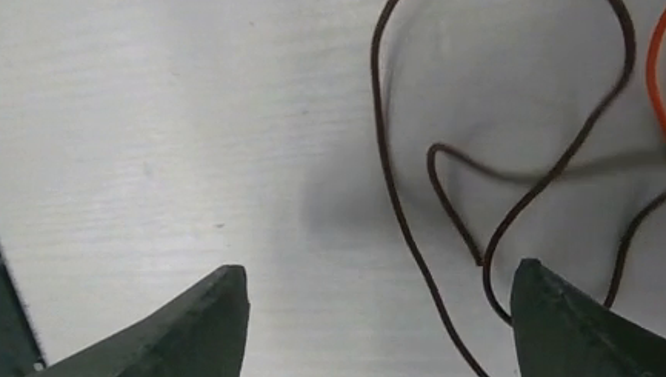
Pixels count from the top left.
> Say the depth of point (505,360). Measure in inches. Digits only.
6.4
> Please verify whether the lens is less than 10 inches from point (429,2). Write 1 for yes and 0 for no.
1
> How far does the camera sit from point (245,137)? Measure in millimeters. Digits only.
166
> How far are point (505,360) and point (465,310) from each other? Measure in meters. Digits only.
0.017
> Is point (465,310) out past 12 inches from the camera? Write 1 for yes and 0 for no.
0
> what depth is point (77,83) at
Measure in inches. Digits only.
7.1
